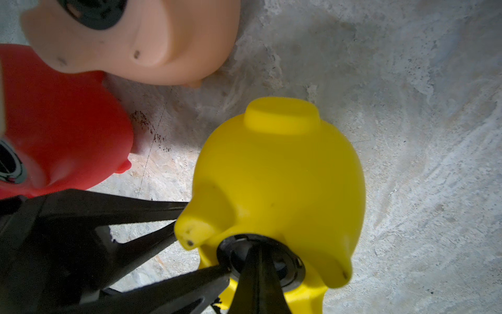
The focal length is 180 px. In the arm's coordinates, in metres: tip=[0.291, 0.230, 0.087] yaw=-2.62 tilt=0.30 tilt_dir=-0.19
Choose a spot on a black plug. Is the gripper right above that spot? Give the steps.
Black plug: at (289, 269)
Spot straight below the gripper: (276, 186)
Gap right in the picture ≈ 0.018 m
Gap up in the picture ≈ 0.003 m
Picture right, in the arm's axes = (cos(yaw), sin(yaw)) = (cos(-2.62), sin(-2.62)) = (-0.867, -0.498)
Picture up, in the arm's axes = (-sin(yaw), cos(yaw)) = (0.498, -0.867)
Move = gap right × picture right + gap up × picture up = 0.018 × (-0.867, -0.498) + 0.003 × (0.498, -0.867) = (-0.014, -0.012) m
Goal = tip + move = (0.291, 0.230) + (-0.014, -0.012) = (0.277, 0.218) m
Distance to move = √((-0.014)² + (-0.012)²) = 0.018 m
Lined up (within 0.02 m)? 0.018 < 0.02, so yes
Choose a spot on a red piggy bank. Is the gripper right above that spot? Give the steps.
Red piggy bank: at (59, 130)
Spot straight below the gripper: (276, 186)
Gap right in the picture ≈ -0.150 m
Gap up in the picture ≈ 0.055 m
Picture right, in the arm's axes = (cos(yaw), sin(yaw)) = (cos(-2.62), sin(-2.62)) = (-0.867, -0.498)
Picture up, in the arm's axes = (-sin(yaw), cos(yaw)) = (0.498, -0.867)
Move = gap right × picture right + gap up × picture up = -0.150 × (-0.867, -0.498) + 0.055 × (0.498, -0.867) = (0.157, 0.027) m
Goal = tip + move = (0.291, 0.230) + (0.157, 0.027) = (0.448, 0.257) m
Distance to move = √(0.157² + 0.027²) = 0.159 m
Lined up (within 0.02 m)? 0.159 ≥ 0.02, so no
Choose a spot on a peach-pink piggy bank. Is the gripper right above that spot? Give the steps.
Peach-pink piggy bank: at (152, 41)
Spot straight below the gripper: (276, 186)
Gap right in the picture ≈ -0.044 m
Gap up in the picture ≈ 0.097 m
Picture right, in the arm's axes = (cos(yaw), sin(yaw)) = (cos(-2.62), sin(-2.62)) = (-0.867, -0.498)
Picture up, in the arm's axes = (-sin(yaw), cos(yaw)) = (0.498, -0.867)
Move = gap right × picture right + gap up × picture up = -0.044 × (-0.867, -0.498) + 0.097 × (0.498, -0.867) = (0.086, -0.062) m
Goal = tip + move = (0.291, 0.230) + (0.086, -0.062) = (0.377, 0.168) m
Distance to move = √(0.086² + (-0.062)²) = 0.106 m
Lined up (within 0.02 m)? 0.106 ≥ 0.02, so no
